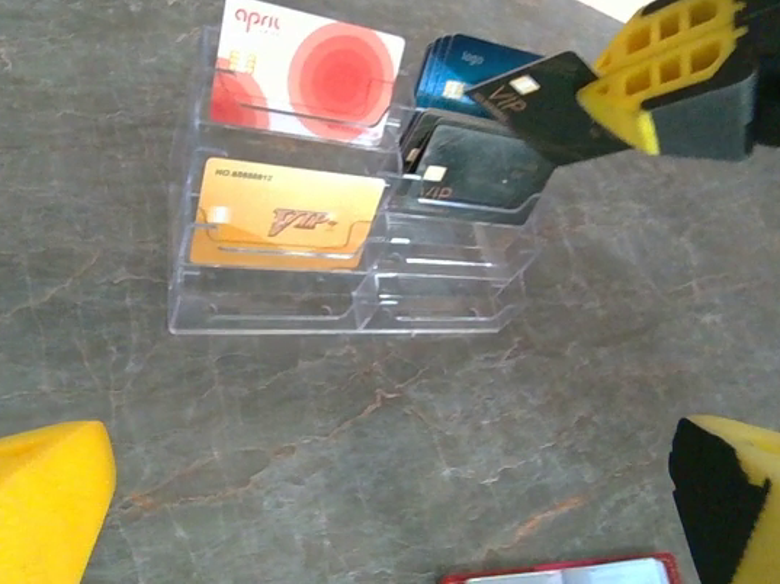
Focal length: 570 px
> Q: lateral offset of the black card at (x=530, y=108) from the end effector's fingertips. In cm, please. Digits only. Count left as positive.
-6.4
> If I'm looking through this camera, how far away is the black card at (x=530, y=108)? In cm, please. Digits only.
25.8
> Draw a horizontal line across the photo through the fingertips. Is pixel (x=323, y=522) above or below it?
below
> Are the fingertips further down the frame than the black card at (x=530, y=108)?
yes
